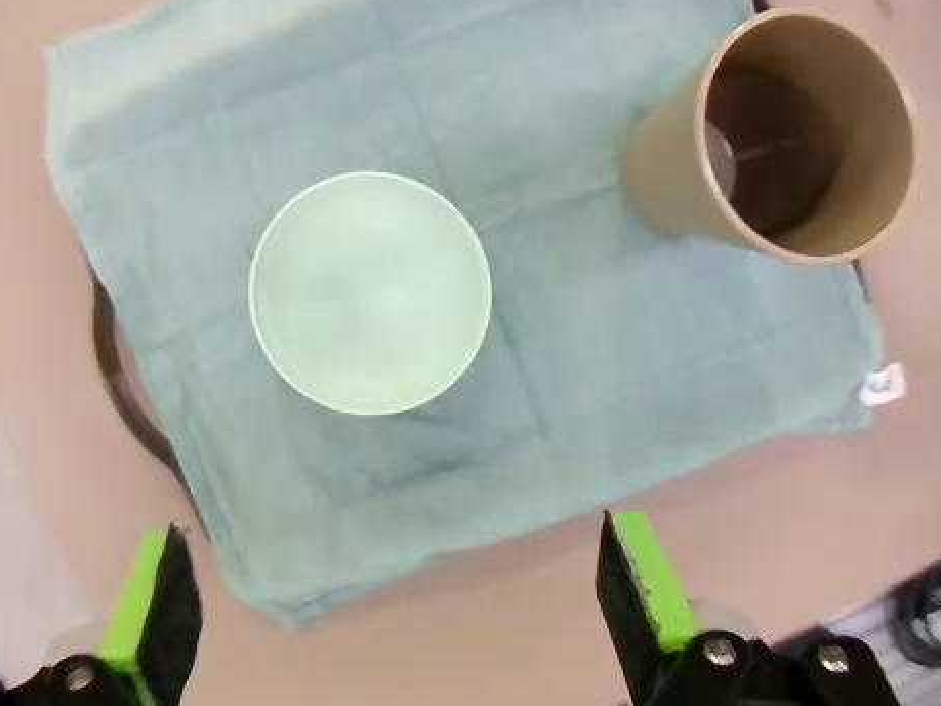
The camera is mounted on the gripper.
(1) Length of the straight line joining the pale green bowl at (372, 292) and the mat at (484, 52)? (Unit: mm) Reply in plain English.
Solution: Around 141 mm, point to point.
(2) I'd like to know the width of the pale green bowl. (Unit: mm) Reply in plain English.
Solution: Just about 120 mm.
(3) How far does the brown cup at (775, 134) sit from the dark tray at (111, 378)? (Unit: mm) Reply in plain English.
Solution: ~377 mm
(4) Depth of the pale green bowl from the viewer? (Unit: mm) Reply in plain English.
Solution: 393 mm.
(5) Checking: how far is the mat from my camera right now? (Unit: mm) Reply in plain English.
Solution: About 375 mm.
